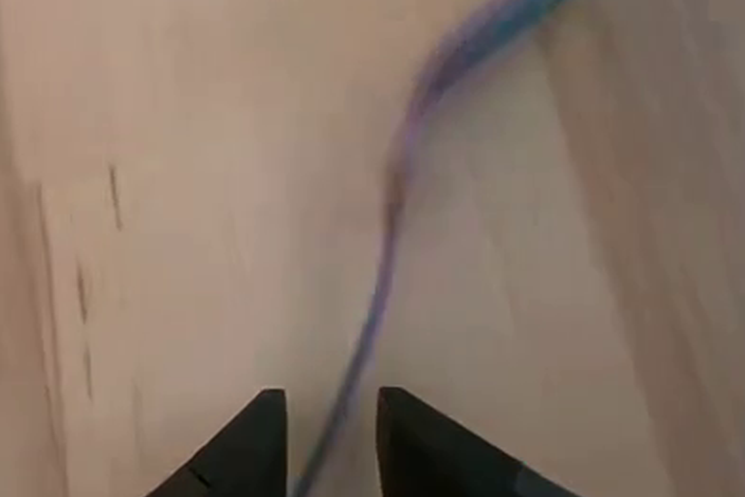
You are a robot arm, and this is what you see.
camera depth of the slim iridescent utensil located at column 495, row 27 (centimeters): 13
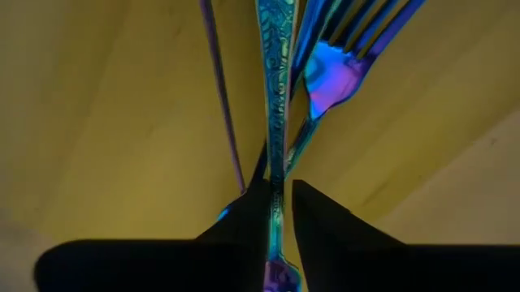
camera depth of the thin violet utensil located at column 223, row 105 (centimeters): 11
